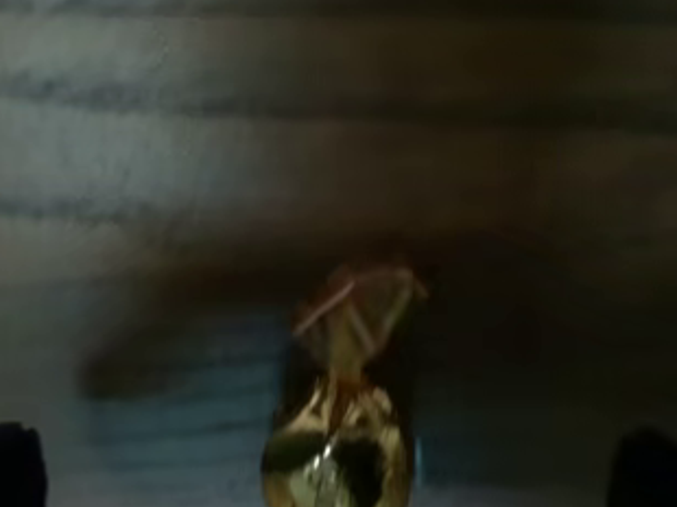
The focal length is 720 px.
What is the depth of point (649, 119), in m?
0.101
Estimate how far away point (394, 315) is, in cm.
10.0
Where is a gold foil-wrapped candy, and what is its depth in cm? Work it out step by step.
Pixel: (335, 464)
Opposite edges: (276, 424), (400, 432)
Apparent span = sqrt((400 - 276)^2 + (432 - 424)^2) = 124 px
Actual span ≈ 1.8 cm
Distance = focal length * actual span / apparent span = 720 * 1.8 / 124 = 10.5 cm
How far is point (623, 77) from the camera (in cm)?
10.0
